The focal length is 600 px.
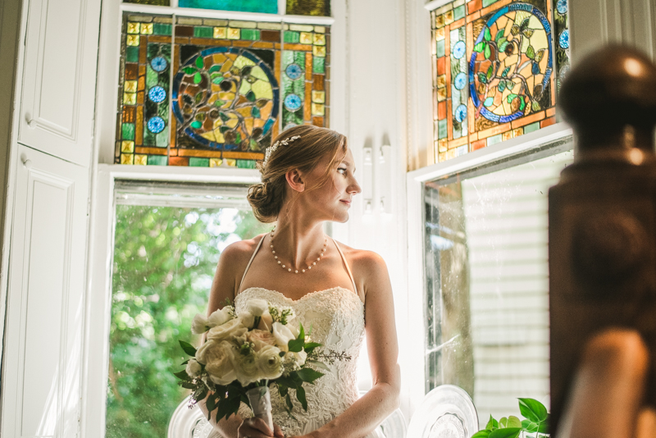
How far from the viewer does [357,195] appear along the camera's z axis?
3.25 metres

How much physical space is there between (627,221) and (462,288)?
2.72 metres

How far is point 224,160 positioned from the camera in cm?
326

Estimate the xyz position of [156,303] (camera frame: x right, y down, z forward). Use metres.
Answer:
(-0.91, 0.45, 3.14)

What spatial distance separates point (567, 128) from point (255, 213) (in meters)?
1.36

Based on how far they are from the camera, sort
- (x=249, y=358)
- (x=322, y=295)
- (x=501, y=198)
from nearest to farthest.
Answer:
(x=249, y=358) → (x=322, y=295) → (x=501, y=198)

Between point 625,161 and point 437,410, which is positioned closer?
point 625,161

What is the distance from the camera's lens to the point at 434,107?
3.27 metres

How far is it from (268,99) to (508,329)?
5.80ft

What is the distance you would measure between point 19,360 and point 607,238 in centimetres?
266

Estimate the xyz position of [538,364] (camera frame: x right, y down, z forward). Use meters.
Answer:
(0.92, 0.64, 2.61)

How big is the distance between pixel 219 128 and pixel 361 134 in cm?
78

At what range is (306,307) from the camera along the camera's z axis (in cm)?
226

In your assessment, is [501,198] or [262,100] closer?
[501,198]

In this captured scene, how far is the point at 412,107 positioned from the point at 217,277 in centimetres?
154

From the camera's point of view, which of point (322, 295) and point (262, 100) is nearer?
point (322, 295)

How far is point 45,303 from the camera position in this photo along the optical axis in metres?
2.65

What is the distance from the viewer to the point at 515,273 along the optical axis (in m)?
2.73

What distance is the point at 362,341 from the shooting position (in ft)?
7.89

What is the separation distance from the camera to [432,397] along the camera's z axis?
8.30ft

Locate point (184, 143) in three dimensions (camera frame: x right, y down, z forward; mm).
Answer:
(-786, -414, 3252)

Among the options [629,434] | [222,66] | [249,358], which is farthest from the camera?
[222,66]

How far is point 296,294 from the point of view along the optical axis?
2.34 metres
